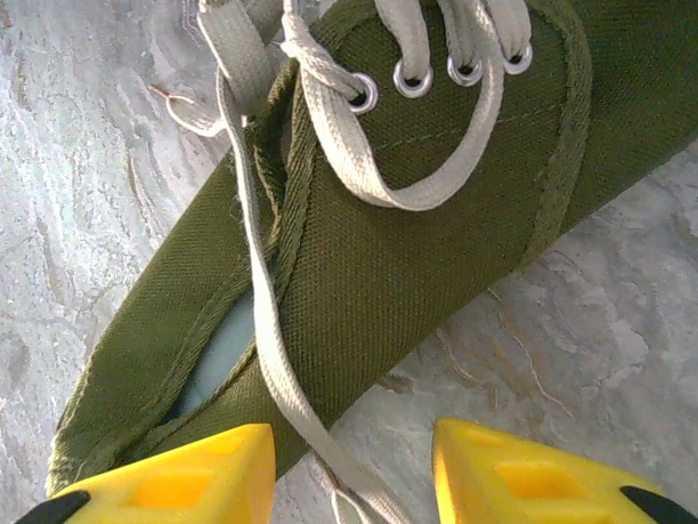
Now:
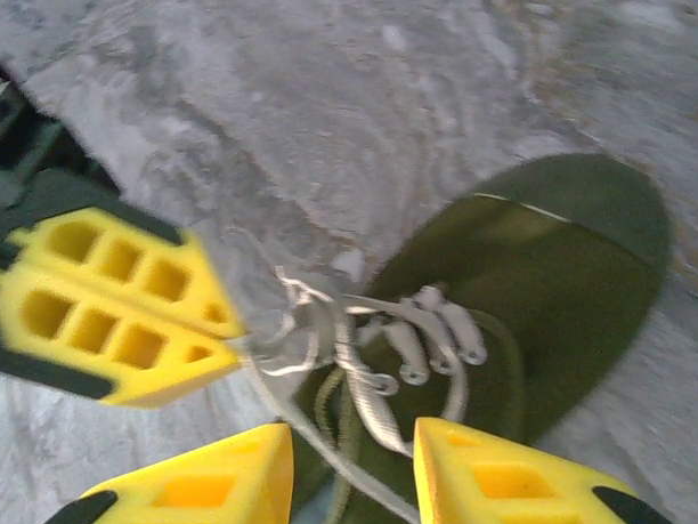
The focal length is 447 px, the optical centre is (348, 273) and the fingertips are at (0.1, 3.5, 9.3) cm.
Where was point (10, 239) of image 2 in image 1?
out of view
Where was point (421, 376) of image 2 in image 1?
[424, 82]
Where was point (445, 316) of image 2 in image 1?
out of view
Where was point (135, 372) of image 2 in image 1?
out of view
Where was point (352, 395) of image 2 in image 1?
[308, 107]
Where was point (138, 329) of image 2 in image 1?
out of view
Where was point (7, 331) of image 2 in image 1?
out of view
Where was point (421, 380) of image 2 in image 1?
[423, 89]
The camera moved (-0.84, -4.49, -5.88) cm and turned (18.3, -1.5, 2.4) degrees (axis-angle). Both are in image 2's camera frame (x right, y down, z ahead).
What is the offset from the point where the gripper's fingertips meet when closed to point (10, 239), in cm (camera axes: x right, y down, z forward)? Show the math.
Match in image 1: out of view, so can't triangulate
Depth ≈ 10.8 cm
Right of the camera = (x - centre x) · depth / focal length = (10 - 348) · 10.8 / 447 = -8.2 cm
Down from the camera = (y - centre y) · depth / focal length = (239 - 273) · 10.8 / 447 = -0.8 cm
From the fingertips = (right, down, depth) - fingertips = (-8.2, -0.8, 10.8) - (0.1, 3.5, 9.3) = (-8.3, -4.3, 1.5) cm
Between the fingers? no
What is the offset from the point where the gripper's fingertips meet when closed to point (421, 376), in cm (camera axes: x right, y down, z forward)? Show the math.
Match in image 1: (424, 82)
Lens distortion: small
Without the rotation = (424, 82) rotated by (-18.3, 1.5, -2.4) degrees = (425, 232)
Disparity in y = 232 - 376 = -144 px
Pixels from centre = 232 - 273 = -41 px
Depth = (focal length · move down - pixels from centre · move ahead) / disparity = (447 · (-4.49) - (-41) · (-5.88)) / (-144) = (-2007.03 - 241.08) / (-144) = -2248.11 / (-144) = 15.6 cm
Right of the camera = (x - centre x) · depth / focal length = (421 - 348) · 15.6 / 447 = 2.5 cm
Down from the camera = (y - centre y) · depth / focal length = (376 - 273) · 15.6 / 447 = 3.6 cm
From the fingertips = (right, down, depth) - fingertips = (2.5, 3.6, 15.6) - (0.1, 3.5, 9.3) = (2.4, 0.1, 6.3) cm
Between the fingers? no
